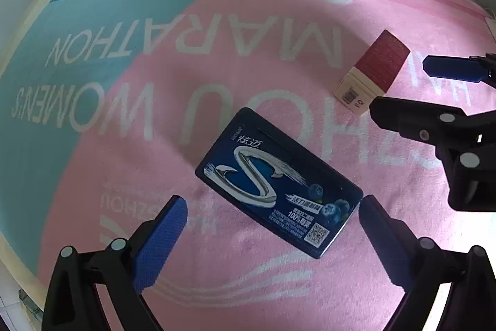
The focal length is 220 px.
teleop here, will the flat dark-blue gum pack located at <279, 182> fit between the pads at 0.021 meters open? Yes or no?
No
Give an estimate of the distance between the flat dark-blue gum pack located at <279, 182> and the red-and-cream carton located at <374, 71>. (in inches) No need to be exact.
~4 inches
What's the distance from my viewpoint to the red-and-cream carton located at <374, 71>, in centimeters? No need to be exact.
13 centimeters or so.
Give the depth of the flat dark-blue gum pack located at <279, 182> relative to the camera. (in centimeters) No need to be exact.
Close to 12 centimeters.
